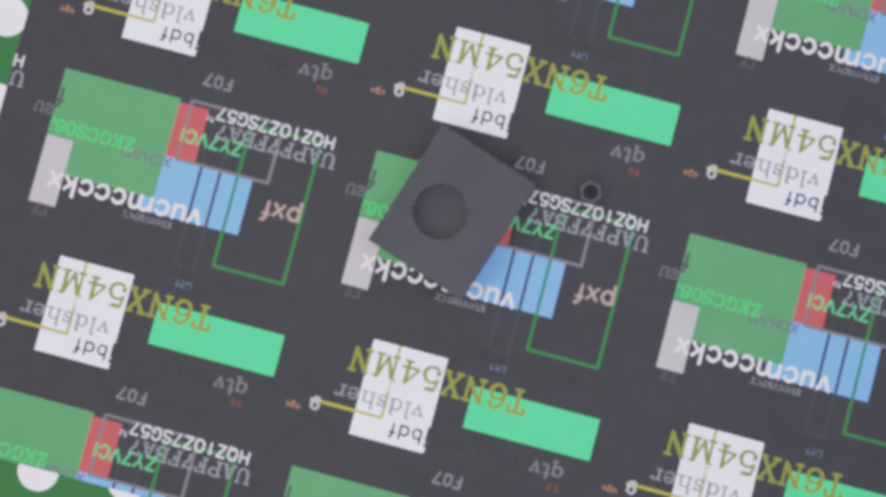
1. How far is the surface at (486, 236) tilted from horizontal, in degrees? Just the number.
0
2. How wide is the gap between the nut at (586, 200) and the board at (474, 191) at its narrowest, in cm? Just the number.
2
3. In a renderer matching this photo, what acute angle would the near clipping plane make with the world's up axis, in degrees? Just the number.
89
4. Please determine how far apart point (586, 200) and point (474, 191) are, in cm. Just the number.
5
